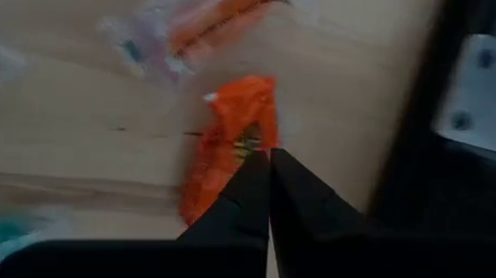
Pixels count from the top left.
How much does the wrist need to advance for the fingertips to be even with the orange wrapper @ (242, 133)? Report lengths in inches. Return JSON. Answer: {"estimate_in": 1.5}
